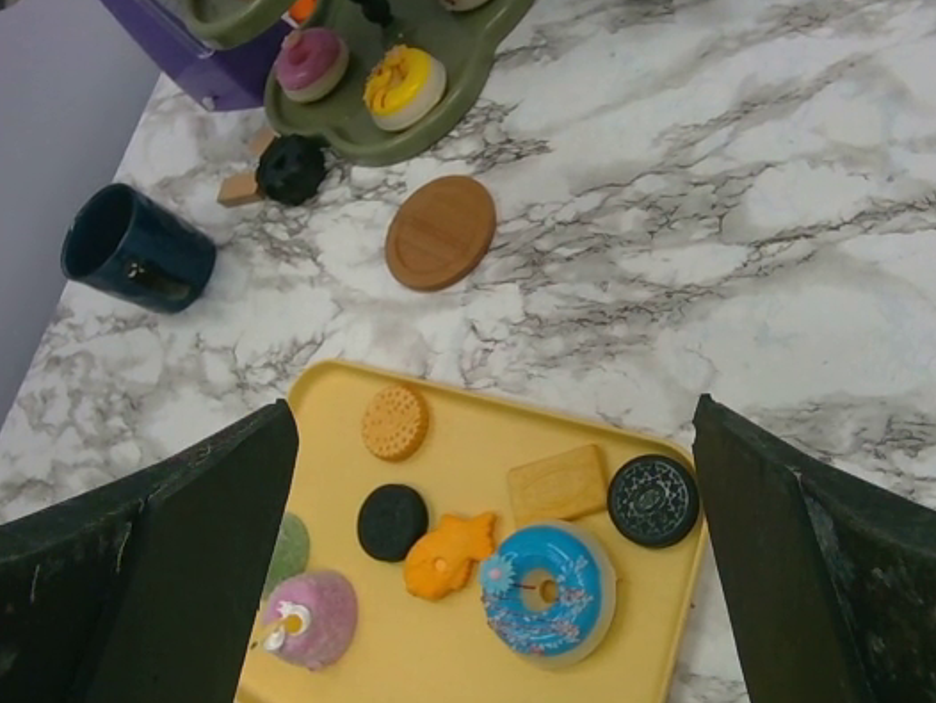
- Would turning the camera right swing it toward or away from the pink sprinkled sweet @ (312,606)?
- Away from.
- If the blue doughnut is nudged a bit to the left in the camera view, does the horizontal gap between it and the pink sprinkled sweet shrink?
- Yes.
